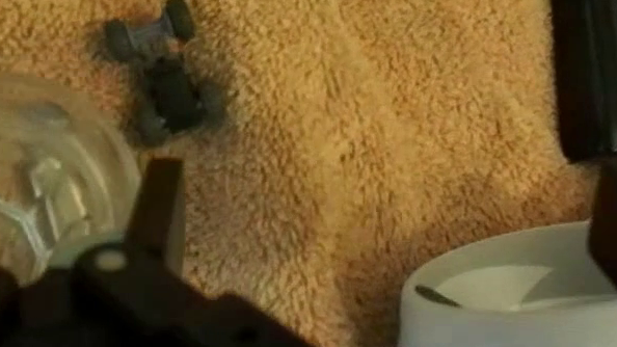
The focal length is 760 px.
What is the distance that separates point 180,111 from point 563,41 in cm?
17.5

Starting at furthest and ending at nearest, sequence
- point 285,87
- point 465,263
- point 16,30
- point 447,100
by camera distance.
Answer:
point 447,100
point 465,263
point 285,87
point 16,30

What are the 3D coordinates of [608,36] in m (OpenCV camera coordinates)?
(0.116, -0.054, 0.305)

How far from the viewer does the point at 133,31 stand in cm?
21.6

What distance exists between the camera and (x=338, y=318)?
21.9cm

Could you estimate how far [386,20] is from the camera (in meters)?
0.281

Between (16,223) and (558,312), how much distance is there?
5.32 inches

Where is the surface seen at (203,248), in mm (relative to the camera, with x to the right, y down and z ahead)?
(-30, 21, 219)

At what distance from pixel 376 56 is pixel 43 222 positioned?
0.134 m

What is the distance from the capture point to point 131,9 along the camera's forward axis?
0.226 metres

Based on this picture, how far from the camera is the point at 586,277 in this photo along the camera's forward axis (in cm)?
24.6

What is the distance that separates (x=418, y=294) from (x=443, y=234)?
5.1 cm

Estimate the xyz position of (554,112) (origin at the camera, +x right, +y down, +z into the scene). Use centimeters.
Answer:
(9.6, -2.4, 30.7)

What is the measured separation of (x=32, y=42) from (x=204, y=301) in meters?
0.139

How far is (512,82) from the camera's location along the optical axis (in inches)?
11.88

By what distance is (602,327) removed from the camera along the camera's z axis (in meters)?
0.184

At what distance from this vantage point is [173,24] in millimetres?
216

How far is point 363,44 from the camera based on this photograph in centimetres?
27.2

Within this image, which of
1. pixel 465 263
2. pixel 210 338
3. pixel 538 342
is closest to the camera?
pixel 210 338

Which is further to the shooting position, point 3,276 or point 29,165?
point 29,165

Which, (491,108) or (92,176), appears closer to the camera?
(92,176)

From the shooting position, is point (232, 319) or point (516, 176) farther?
point (516, 176)
